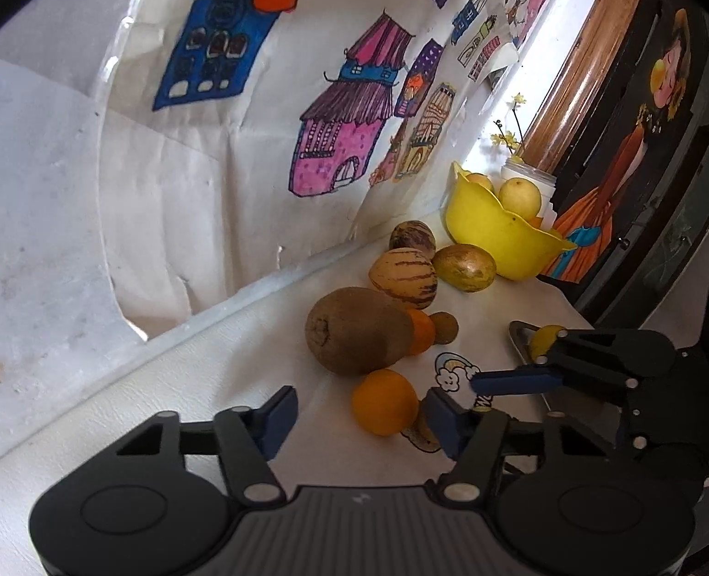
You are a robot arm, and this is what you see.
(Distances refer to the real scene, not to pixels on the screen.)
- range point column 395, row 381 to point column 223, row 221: 0.111 metres
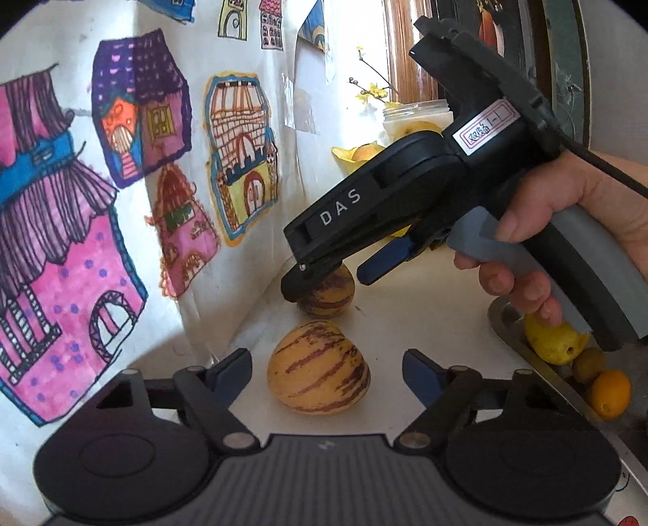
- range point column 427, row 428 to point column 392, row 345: 0.144 metres
